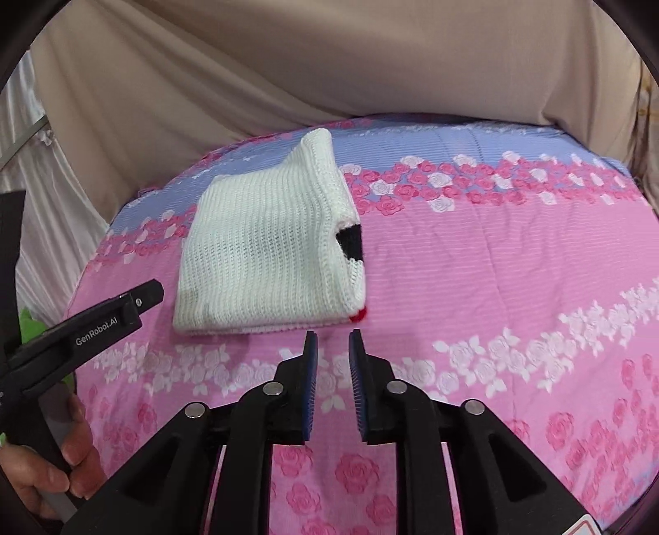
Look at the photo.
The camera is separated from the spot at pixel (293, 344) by 22.3 centimeters.
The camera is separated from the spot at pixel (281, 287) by 21.0 centimeters.
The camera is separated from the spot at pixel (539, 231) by 23.9 centimeters.
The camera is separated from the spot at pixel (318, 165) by 25.0 centimeters.
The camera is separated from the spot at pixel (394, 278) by 24.8 centimeters.
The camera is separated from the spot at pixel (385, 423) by 6.8 centimeters.
